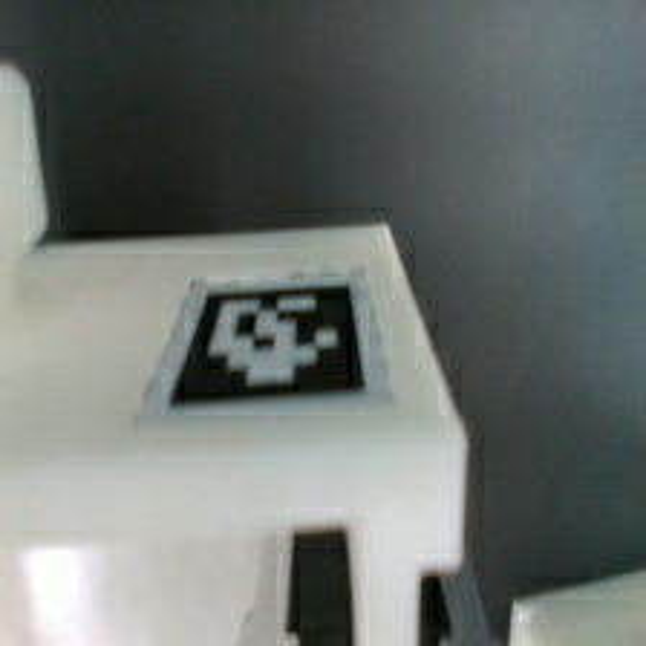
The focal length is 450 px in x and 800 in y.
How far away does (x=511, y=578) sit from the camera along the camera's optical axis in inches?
6.36

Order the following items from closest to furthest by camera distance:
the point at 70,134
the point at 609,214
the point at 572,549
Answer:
the point at 70,134
the point at 609,214
the point at 572,549

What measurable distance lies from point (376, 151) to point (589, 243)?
0.071 meters

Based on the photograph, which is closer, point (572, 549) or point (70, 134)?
point (70, 134)

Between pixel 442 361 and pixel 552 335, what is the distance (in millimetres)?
37

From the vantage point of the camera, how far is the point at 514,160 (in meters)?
0.133

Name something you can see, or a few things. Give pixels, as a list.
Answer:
- tray (232,376)

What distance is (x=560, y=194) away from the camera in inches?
5.41

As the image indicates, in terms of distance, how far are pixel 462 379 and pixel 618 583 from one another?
79 mm

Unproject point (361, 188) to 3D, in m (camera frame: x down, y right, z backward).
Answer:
(-0.020, 0.010, -0.127)

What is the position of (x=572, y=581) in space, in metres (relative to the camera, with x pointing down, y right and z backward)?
(0.054, 0.089, -0.167)

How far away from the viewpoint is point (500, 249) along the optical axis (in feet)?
0.451

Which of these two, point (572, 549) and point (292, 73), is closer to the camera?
point (292, 73)

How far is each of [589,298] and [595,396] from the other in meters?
0.021

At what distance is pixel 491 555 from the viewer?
15.8cm

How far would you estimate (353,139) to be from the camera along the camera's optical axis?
4.88 inches

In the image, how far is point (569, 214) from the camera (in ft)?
0.456

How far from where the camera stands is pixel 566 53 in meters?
0.129
